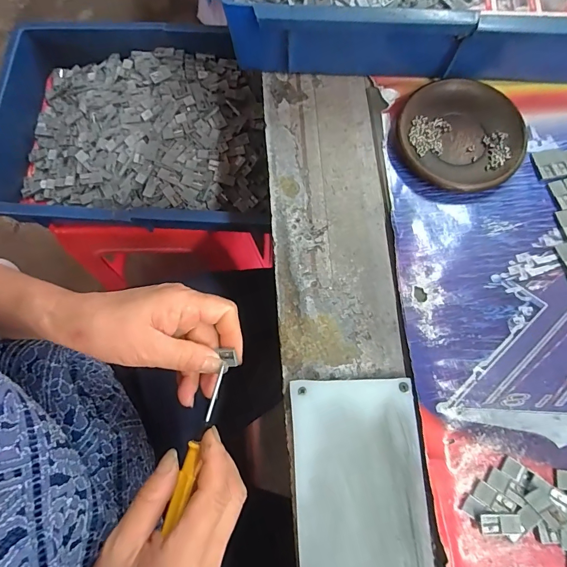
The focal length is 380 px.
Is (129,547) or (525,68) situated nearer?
(129,547)

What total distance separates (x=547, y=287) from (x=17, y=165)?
671 millimetres

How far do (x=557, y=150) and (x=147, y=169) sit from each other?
1.498 feet

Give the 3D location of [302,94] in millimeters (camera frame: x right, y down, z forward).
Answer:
(19, -187, 375)

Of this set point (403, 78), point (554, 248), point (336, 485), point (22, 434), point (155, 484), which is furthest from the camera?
point (403, 78)

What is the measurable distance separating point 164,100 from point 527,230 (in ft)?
1.500

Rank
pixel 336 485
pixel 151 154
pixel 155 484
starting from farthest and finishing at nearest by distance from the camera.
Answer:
pixel 151 154
pixel 336 485
pixel 155 484

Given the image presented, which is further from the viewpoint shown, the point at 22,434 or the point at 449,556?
the point at 449,556

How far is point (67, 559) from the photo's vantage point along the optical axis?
22.9cm

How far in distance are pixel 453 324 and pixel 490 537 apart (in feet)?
0.503

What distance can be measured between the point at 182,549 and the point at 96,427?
13.0 cm

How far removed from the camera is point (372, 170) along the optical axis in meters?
0.354

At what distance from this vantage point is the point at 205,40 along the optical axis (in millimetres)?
536

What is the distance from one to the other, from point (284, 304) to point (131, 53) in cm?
47.6

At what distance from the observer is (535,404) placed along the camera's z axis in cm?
29.6

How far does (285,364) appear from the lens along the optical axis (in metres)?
0.307

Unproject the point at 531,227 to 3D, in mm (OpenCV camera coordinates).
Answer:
(220, -50, 336)

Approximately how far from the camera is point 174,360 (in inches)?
10.65

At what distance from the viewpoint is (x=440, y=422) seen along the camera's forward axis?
0.959ft

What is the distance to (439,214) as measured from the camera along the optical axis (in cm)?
34.0

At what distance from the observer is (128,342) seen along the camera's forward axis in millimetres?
259

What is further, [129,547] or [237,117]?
[237,117]

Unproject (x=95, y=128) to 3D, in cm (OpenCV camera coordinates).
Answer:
(-26.1, -21.5, 52.5)
